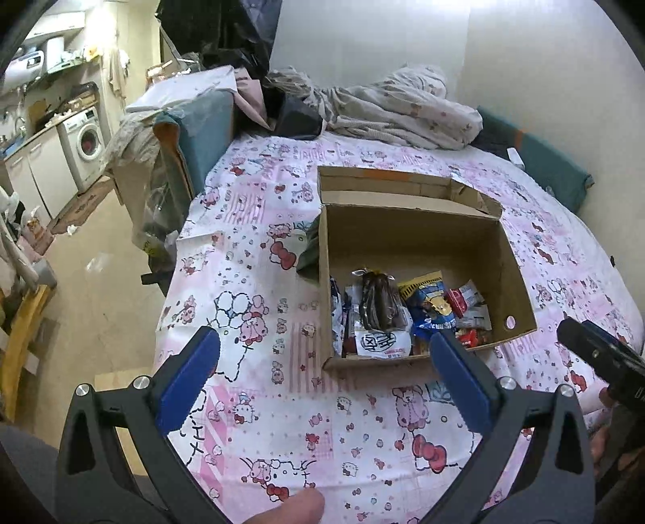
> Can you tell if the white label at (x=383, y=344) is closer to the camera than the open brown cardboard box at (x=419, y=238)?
yes
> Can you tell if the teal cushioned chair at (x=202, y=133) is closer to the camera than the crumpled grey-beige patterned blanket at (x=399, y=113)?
yes
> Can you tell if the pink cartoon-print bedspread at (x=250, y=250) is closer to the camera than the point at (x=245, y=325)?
no
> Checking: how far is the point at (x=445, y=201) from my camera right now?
41.8 cm.
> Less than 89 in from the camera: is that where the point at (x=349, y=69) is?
yes
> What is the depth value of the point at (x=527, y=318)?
25.0 cm, roughly.
